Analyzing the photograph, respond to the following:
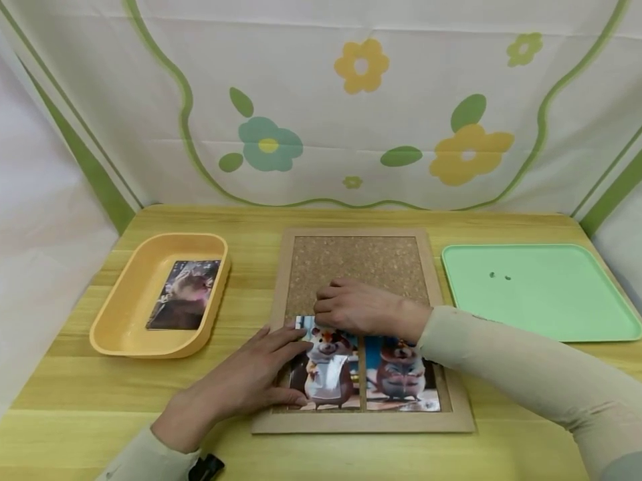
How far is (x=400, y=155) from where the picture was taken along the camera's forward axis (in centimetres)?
57.8

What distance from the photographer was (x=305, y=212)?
0.708 metres

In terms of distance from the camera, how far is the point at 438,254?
0.611 metres

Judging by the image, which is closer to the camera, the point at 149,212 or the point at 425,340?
the point at 425,340

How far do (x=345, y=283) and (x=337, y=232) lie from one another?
19.4cm

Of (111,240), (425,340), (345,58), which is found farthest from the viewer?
(111,240)

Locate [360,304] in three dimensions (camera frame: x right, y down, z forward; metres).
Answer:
(0.057, 0.101, 0.436)

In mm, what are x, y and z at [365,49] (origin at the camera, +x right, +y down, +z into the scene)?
(65, -304, 443)

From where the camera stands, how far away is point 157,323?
1.776 feet

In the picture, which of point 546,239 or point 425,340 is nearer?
point 425,340

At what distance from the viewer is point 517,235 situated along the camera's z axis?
2.102 ft

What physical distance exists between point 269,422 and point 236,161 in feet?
1.656

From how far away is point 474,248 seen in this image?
0.619 metres

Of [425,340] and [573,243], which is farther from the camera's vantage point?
[573,243]

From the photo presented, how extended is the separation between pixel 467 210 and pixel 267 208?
46.1 cm

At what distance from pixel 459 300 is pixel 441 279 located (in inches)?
2.08

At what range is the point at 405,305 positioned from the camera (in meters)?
0.419

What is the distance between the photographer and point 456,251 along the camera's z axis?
61.3 centimetres

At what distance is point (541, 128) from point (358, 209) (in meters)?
0.387

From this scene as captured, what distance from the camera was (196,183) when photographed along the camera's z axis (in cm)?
70.1

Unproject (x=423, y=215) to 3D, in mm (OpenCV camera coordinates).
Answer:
(232, -64, 683)

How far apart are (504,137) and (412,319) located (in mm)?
412

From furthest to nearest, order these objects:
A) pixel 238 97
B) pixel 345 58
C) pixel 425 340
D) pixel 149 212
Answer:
pixel 149 212 > pixel 238 97 > pixel 345 58 > pixel 425 340
